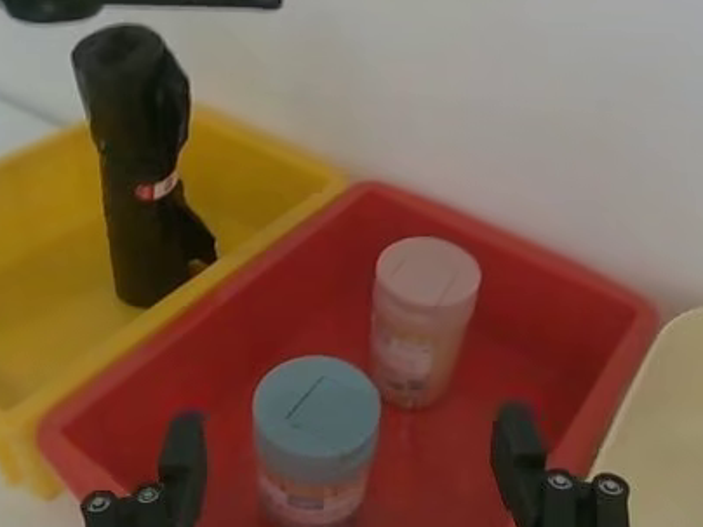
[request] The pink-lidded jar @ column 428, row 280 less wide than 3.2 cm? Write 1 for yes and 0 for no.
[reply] 0
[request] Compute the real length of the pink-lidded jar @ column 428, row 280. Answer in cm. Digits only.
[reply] 8.9
